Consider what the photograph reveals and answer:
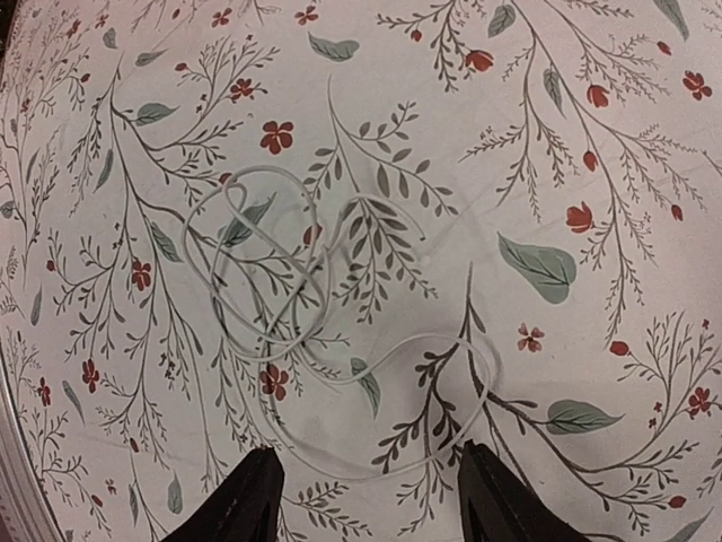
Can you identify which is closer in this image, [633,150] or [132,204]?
[633,150]

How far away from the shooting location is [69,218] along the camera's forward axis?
189 mm

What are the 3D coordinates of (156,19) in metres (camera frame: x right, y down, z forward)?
(-0.133, -0.160, 0.188)

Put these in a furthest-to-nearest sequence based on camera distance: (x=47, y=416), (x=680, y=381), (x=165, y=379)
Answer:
(x=47, y=416) > (x=165, y=379) > (x=680, y=381)

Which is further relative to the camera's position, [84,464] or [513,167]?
[84,464]

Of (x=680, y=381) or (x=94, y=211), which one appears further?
(x=94, y=211)

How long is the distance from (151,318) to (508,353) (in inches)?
6.32

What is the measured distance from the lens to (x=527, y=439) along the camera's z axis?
128 mm

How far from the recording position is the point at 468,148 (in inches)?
5.55

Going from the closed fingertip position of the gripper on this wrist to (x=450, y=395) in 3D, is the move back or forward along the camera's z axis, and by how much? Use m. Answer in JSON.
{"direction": "forward", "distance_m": 0.043}

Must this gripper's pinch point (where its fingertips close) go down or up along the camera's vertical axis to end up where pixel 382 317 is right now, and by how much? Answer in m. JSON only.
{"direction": "up", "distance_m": 0.034}

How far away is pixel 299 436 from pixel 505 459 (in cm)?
8.4

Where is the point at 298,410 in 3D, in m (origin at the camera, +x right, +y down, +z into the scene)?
(-0.026, 0.058, 0.148)

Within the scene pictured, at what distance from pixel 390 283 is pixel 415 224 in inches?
0.96

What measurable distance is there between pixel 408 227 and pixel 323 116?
6.1cm

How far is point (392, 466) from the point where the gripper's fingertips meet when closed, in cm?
5.3

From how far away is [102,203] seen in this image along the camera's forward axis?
0.182m

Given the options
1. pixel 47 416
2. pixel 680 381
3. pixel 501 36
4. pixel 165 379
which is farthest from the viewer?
pixel 47 416

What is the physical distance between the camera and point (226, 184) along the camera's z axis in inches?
6.42

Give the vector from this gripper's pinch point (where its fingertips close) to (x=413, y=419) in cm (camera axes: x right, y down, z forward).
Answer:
(1.8, 0.5, 4.5)

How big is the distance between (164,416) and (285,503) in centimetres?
7.3

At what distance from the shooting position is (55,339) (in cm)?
18.6

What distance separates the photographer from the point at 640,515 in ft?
0.369

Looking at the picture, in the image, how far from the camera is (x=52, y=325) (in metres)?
0.187

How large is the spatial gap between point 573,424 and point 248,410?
0.133m

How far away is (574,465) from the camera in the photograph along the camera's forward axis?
12.3cm

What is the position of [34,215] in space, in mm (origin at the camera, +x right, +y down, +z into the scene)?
(-231, -38, 200)
